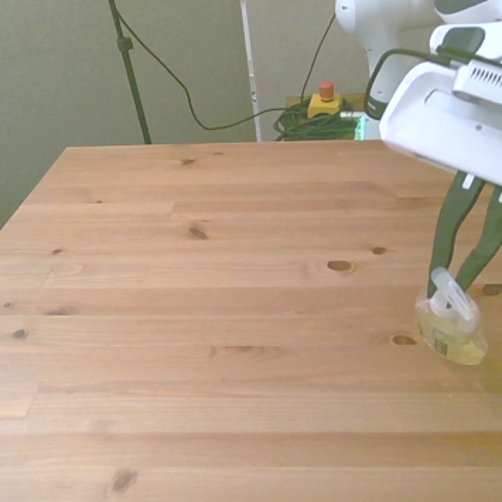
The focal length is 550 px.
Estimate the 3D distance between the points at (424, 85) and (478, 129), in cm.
5.8
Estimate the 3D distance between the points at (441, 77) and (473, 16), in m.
0.08
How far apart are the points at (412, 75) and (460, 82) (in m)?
0.04
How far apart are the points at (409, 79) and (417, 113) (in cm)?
2.9
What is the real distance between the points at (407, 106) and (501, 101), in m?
0.07
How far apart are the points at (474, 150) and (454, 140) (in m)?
0.02
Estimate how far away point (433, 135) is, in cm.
44.1
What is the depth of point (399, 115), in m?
0.46
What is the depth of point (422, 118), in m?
0.45
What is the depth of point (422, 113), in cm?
44.9
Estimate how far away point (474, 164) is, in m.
0.42
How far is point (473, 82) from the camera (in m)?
0.43
